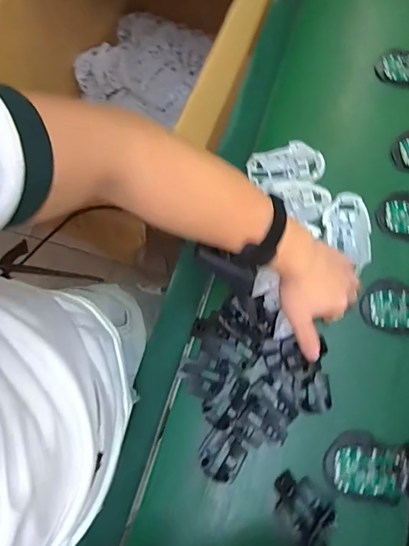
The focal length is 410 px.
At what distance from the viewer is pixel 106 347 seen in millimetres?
498

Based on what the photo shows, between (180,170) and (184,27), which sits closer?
(180,170)

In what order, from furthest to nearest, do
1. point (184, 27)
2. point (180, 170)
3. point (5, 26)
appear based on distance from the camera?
point (184, 27) → point (5, 26) → point (180, 170)

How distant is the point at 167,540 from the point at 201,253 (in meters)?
0.356

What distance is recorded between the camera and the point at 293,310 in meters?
0.445

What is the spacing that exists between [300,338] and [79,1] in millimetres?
732

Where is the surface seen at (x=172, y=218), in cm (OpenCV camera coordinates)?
(-2.1, -5.2, 35.0)

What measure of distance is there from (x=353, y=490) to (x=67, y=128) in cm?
51.2

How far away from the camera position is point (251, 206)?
0.353m

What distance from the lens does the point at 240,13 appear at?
60.7 cm

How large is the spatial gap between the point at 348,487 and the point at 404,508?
7.7cm

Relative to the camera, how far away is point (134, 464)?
579mm

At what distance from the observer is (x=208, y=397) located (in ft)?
1.855

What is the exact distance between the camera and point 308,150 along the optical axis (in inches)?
22.43

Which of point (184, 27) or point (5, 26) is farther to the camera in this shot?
point (184, 27)

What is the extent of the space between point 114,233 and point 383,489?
0.497m

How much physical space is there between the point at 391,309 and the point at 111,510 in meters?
0.426

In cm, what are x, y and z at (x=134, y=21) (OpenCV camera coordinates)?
(-16.0, -61.7, 93.7)

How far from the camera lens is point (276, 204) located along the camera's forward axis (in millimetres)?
405

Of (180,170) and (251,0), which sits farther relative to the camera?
(251,0)

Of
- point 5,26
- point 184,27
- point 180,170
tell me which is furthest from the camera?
point 184,27

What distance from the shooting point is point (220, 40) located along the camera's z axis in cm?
57.9

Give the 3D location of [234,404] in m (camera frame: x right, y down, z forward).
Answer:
(0.050, 0.156, 0.559)
